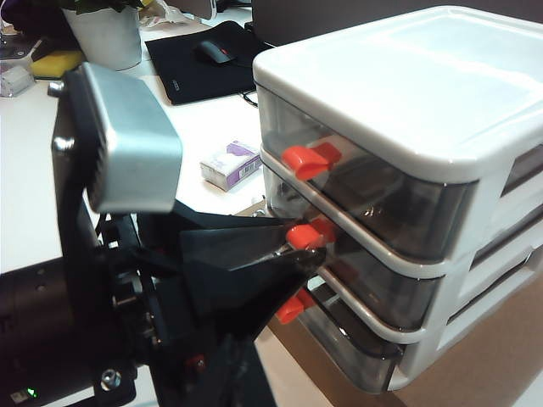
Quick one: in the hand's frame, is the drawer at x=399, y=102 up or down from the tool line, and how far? 3.2 cm up
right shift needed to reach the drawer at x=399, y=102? Yep
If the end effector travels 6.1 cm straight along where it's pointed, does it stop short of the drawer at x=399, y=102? Yep
